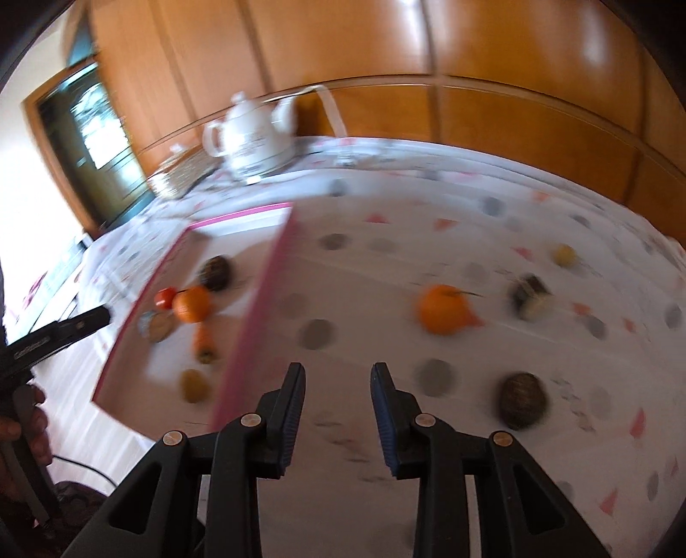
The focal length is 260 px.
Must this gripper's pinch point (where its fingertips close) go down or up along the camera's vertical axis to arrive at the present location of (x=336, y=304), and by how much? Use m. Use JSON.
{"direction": "up", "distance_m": 0.032}

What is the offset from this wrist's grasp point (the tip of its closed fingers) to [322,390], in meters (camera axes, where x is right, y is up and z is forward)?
(-0.012, -0.031, 0.059)

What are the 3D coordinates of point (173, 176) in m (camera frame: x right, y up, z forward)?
(-0.426, 0.321, 0.533)

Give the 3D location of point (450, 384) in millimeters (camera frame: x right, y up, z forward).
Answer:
(84, -62, 174)

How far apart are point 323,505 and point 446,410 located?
10.6 centimetres

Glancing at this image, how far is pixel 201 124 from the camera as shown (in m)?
0.643

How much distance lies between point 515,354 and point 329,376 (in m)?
0.153

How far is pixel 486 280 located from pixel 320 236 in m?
0.192

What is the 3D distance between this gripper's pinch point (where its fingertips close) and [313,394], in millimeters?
70

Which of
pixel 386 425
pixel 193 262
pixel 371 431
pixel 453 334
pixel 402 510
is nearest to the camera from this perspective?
pixel 386 425

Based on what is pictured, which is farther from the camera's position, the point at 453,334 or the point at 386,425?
the point at 453,334

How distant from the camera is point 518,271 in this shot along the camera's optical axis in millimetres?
228

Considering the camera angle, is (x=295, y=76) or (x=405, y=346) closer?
(x=405, y=346)

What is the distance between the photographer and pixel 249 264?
0.972 ft

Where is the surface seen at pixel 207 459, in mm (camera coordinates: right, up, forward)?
(-37, -45, 58)

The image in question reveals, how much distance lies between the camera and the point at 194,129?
67.4 centimetres

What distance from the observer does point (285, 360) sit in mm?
210

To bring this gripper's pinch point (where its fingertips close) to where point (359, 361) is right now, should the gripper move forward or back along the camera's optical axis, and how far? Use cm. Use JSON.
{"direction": "forward", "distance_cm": 7.0}

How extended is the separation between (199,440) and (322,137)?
1.941 feet

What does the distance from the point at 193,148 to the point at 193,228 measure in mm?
405

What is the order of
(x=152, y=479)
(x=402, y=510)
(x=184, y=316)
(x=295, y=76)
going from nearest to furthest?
(x=152, y=479)
(x=402, y=510)
(x=184, y=316)
(x=295, y=76)

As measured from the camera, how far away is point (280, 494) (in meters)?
0.141

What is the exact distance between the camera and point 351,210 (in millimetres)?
330

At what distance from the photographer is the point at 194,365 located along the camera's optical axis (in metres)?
0.218

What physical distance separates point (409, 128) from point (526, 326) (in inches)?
15.91

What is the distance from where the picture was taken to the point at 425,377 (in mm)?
181

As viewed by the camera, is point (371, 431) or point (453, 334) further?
point (453, 334)
